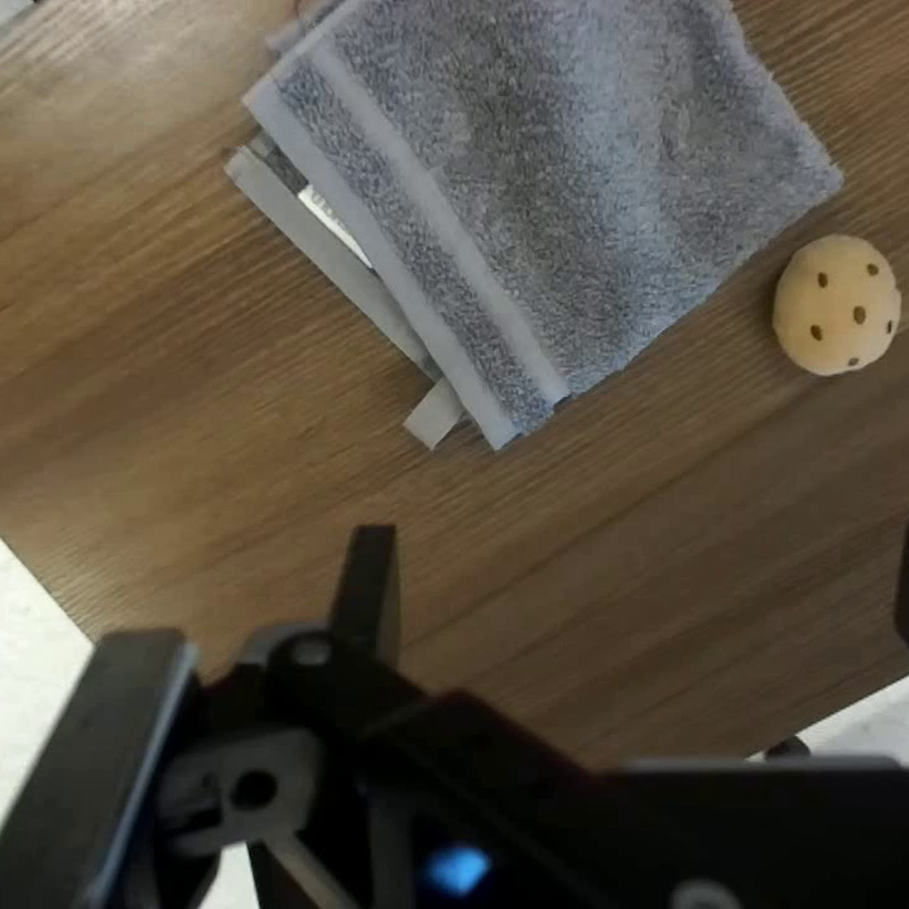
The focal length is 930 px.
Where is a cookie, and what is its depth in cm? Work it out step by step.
Position in the image: (837, 306)
Endpoints: (816, 239), (853, 372)
Size in pixels = √((853 - 816)² + (372 - 239)²) = 138 px
Actual size ≈ 5.4 cm
Distance from the camera = focal length · actual size / size in pixels = 930 · 5.4 / 138 = 36.4 cm
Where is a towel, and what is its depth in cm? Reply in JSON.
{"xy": [561, 177], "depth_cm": 35.2}
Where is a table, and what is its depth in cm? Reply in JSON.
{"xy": [67, 354], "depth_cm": 38.0}
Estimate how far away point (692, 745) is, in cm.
45.7
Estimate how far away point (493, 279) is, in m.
0.363
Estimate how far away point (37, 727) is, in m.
1.273
